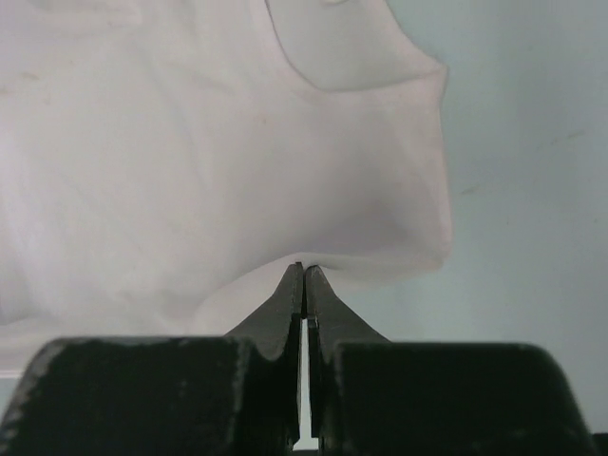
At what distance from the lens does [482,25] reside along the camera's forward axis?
216mm

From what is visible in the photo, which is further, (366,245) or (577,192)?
(366,245)

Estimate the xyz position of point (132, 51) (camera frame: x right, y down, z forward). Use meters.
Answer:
(-0.154, -0.157, 0.322)

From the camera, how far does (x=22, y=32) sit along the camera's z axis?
0.374 metres

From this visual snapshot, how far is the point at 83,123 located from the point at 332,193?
267mm

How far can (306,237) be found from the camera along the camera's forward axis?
0.911 ft

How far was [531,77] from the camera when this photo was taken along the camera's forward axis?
0.209 metres

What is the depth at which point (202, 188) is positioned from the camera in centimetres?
31.0

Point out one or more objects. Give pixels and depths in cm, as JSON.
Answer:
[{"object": "cloth", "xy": [238, 142], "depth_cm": 29.1}]

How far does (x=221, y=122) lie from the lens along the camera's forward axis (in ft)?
0.967

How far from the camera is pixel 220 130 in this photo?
29.6 centimetres

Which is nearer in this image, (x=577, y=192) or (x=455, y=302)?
(x=577, y=192)

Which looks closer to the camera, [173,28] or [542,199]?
[542,199]

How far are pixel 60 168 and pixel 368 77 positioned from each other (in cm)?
32.9

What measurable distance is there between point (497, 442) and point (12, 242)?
54.4 centimetres

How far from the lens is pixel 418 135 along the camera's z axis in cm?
23.7

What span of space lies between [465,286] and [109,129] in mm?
334

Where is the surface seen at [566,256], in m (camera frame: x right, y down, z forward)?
(0.150, 0.015, 0.214)
